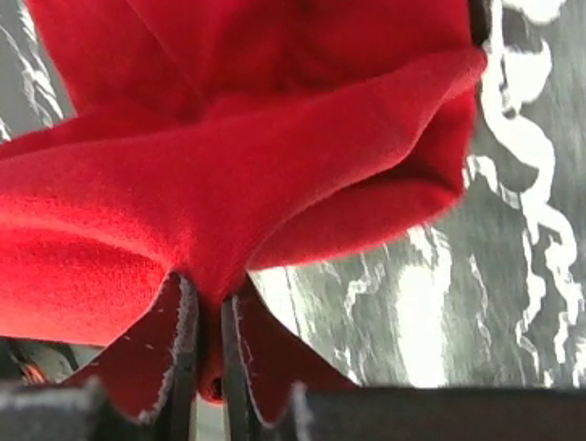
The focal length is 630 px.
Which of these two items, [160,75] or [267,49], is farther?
[160,75]

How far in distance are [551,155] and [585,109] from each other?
0.023 meters

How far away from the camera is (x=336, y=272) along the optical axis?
1.117 feet

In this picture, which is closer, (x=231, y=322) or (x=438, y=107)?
(x=231, y=322)

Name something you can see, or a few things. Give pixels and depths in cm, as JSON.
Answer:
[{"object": "red cloth", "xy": [179, 199], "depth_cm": 14.9}]

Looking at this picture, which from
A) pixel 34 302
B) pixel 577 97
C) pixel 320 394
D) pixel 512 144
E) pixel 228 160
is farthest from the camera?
pixel 512 144

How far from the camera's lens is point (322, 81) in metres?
0.252

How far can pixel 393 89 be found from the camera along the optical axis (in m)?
0.205

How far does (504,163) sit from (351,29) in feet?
0.271

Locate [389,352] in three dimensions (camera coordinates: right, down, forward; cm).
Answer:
(5.2, 7.2, 35.6)

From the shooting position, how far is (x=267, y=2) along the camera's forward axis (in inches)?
9.57

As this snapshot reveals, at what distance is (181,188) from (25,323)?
8.8cm

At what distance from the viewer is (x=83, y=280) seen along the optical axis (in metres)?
0.174

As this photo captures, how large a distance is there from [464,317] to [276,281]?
10.4cm

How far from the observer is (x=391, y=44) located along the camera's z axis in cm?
23.6

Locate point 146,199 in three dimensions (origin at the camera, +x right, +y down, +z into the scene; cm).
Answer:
(-3.6, -0.5, 15.1)

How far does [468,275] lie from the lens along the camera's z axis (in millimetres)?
303

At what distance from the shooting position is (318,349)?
9.2 centimetres
